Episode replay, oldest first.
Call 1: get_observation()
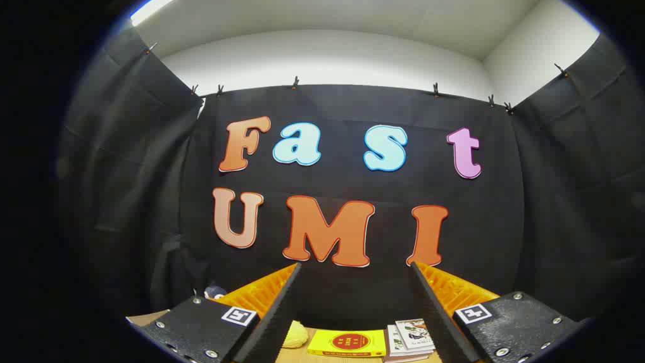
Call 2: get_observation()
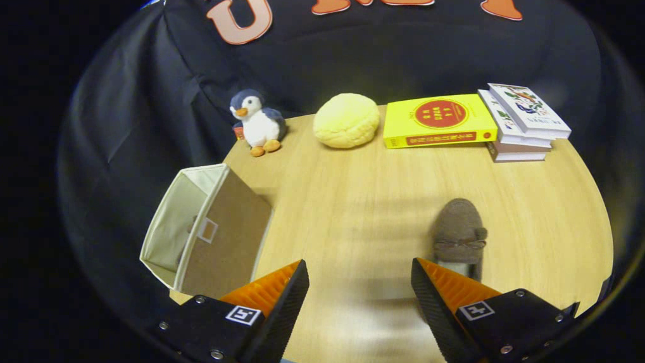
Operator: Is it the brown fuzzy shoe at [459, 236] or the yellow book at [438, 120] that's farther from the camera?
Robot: the yellow book
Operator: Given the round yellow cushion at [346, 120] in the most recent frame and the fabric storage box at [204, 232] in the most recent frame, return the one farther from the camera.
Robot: It would be the round yellow cushion.
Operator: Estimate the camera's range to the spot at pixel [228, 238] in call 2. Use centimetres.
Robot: The camera is 33.2 centimetres from the spot at pixel [228, 238] in call 2.
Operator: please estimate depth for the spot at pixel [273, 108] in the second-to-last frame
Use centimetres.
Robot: About 108.0 centimetres.
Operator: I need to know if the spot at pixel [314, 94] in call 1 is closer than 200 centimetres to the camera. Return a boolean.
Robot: true
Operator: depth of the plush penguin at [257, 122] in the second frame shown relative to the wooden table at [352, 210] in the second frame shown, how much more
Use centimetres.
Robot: Approximately 17.6 centimetres.
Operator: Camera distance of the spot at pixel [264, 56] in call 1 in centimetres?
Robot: That's 155.2 centimetres.
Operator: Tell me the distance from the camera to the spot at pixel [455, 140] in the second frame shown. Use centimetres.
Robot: It's roughly 38.4 centimetres from the lens.
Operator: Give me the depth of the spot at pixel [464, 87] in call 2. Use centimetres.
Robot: 48.1 centimetres from the camera.
